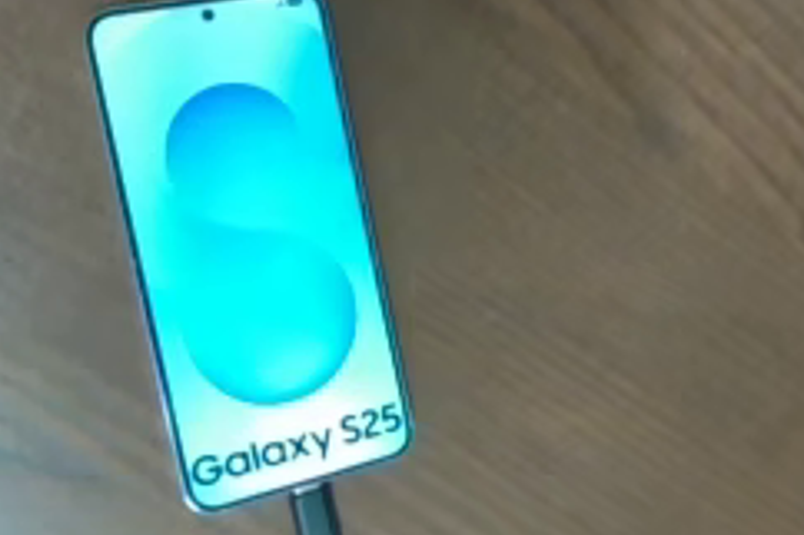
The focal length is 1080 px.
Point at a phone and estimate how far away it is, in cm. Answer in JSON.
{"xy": [214, 68], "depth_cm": 30.8}
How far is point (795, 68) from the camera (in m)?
0.403
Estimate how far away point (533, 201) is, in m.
0.358
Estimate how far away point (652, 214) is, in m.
0.377
